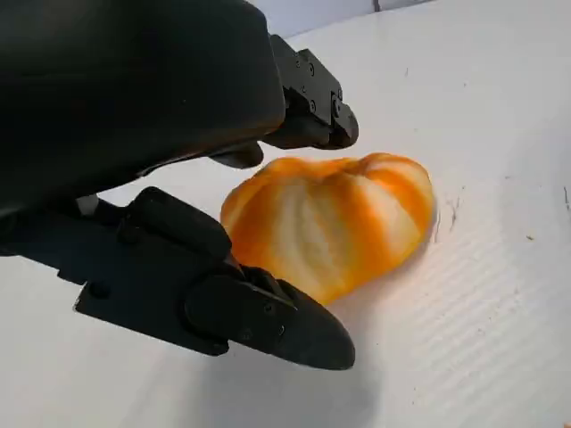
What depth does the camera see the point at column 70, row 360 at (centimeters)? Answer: 21.3 centimeters
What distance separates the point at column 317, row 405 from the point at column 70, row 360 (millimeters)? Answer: 163 millimeters
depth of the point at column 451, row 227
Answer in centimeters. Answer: 17.3 centimeters
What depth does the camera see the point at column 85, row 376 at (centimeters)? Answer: 20.0 centimeters
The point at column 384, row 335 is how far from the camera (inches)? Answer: 5.8 inches
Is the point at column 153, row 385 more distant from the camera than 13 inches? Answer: No
